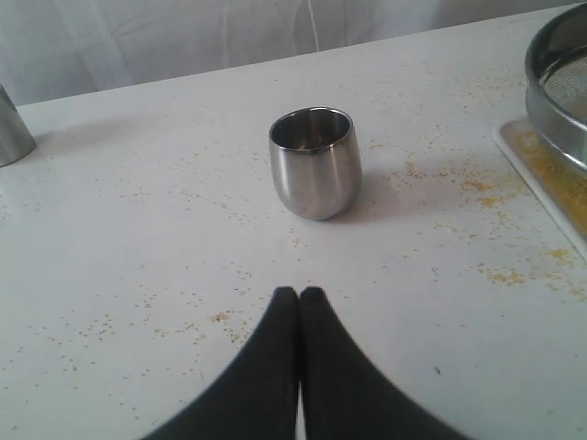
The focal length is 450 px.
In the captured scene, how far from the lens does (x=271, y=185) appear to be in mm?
426

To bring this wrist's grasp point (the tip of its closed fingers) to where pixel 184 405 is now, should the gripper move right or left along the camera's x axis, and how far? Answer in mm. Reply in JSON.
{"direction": "left", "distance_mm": 63}

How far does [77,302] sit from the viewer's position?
0.342 meters

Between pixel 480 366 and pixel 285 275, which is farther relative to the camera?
pixel 285 275

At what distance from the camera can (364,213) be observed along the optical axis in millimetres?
375

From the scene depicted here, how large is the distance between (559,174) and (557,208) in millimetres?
47

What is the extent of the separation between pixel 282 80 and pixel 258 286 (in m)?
0.366

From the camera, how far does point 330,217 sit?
376 millimetres

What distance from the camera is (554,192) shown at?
13.99 inches

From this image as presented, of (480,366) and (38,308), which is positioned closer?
(480,366)

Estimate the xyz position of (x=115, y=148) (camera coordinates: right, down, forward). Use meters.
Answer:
(-0.210, -0.062, 0.538)

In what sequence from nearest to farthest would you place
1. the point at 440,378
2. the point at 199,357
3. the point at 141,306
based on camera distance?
the point at 440,378 < the point at 199,357 < the point at 141,306

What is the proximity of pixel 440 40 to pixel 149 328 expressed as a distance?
54.2cm

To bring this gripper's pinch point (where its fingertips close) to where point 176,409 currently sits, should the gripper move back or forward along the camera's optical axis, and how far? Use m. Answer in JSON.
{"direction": "forward", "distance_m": 0.141}

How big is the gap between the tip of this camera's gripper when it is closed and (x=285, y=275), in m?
0.213

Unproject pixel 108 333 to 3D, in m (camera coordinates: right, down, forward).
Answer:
(-0.126, 0.092, 0.313)

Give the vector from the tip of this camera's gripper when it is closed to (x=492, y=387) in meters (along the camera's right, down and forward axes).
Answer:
(0.105, 0.068, 0.124)

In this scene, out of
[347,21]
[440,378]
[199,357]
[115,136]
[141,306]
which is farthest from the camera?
[347,21]

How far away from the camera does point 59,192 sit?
18.80 inches

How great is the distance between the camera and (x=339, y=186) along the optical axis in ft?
1.134

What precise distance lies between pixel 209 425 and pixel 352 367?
28mm

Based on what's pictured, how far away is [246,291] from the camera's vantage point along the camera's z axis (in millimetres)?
324

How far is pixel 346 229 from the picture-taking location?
0.362 meters

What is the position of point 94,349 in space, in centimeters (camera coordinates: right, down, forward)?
(-13.1, 10.0, 30.3)

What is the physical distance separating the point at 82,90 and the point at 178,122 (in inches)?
13.05

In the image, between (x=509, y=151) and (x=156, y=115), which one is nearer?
(x=509, y=151)

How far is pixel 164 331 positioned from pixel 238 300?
0.053m
